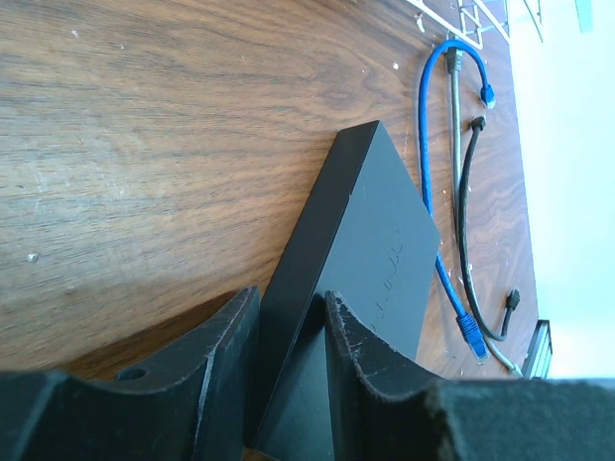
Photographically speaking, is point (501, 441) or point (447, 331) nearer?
point (501, 441)

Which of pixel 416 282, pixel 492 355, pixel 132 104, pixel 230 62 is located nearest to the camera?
pixel 132 104

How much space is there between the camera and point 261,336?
147 mm

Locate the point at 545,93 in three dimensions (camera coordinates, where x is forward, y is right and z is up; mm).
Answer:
(707, 441, 254)

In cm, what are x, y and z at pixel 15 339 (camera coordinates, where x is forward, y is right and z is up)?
(9.3, -7.1, -2.6)

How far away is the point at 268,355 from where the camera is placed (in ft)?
0.459

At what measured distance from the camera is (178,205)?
0.429 feet

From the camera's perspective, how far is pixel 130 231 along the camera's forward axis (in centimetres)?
11.7

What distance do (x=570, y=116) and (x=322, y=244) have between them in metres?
0.738

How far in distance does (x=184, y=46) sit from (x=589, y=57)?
2.566 ft

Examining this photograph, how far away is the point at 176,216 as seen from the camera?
0.426 ft

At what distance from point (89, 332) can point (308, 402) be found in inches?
3.18

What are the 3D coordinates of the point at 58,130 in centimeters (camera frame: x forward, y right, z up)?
(10.4, -6.7, 2.7)

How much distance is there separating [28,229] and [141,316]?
3.9cm

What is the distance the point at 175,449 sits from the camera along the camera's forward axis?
5.8 cm

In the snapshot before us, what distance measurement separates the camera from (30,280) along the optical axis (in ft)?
0.316

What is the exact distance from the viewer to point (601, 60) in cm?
65.1

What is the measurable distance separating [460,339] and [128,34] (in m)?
0.342

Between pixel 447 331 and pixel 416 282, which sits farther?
pixel 447 331

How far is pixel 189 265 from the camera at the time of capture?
0.133 m

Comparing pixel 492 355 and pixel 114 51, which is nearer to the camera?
pixel 114 51

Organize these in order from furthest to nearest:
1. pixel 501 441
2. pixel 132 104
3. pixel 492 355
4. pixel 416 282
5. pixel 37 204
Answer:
pixel 492 355 > pixel 416 282 > pixel 132 104 > pixel 37 204 > pixel 501 441

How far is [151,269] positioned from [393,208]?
0.129 metres
